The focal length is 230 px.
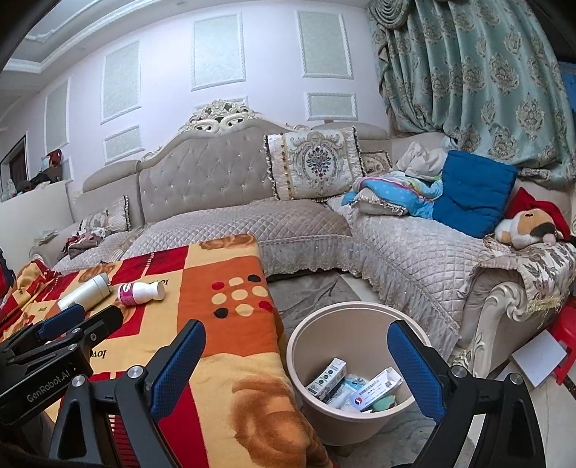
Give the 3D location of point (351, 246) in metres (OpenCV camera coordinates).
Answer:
(0.363, 0.069, 1.290)

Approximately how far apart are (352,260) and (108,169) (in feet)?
7.292

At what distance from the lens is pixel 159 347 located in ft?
1.002

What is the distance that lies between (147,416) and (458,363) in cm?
81.5

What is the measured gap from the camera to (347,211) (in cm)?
140.9

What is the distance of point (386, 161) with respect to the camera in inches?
72.80

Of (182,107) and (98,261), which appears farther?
(182,107)

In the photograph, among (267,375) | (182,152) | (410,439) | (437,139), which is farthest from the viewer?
(182,152)

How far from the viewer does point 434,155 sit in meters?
1.115

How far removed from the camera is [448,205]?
37.05 inches

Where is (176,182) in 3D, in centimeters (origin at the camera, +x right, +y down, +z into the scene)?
(-86.4, -41.9, 164.7)

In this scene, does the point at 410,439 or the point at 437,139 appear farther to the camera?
the point at 437,139

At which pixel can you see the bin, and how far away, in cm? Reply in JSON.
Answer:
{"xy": [348, 330], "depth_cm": 47.8}

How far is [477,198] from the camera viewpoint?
79.2 centimetres

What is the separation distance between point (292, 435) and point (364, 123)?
226.2 centimetres

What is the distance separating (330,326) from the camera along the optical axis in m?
0.466

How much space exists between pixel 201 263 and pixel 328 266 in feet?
2.965

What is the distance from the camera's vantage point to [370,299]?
110.6 centimetres
